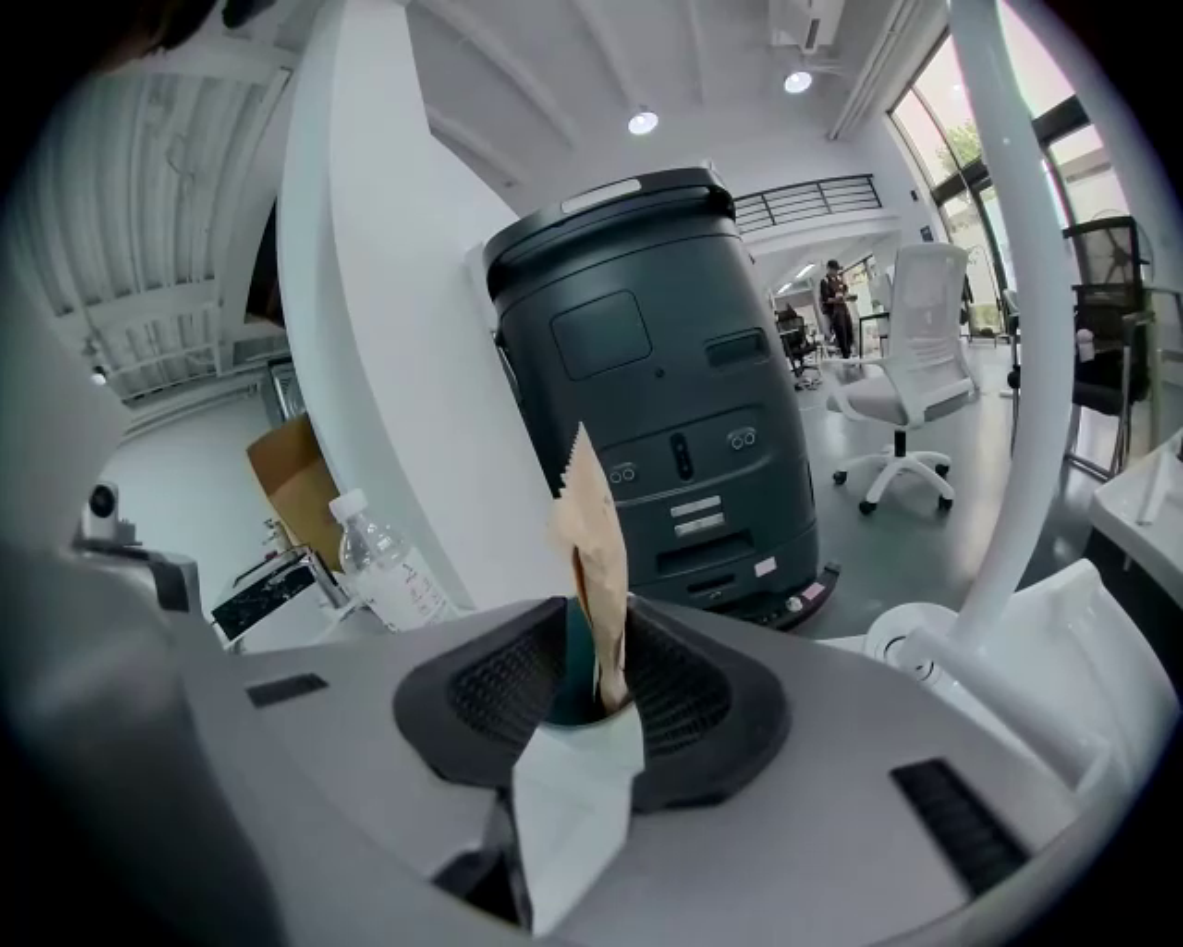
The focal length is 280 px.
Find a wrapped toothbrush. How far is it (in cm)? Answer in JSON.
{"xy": [592, 539], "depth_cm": 9.8}
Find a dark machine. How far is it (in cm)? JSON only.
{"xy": [666, 409], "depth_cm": 46.3}
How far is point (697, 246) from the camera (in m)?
0.39
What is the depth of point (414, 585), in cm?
19.4
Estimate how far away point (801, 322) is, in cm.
332.9
